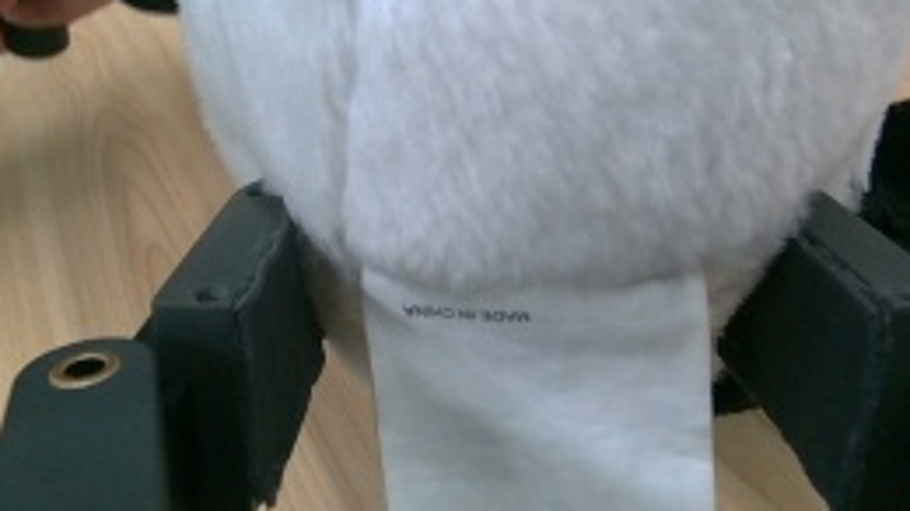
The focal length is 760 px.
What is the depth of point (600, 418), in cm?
7.9
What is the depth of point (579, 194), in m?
0.072
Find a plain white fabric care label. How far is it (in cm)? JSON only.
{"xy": [540, 383], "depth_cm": 7.9}
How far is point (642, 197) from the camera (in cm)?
7.1
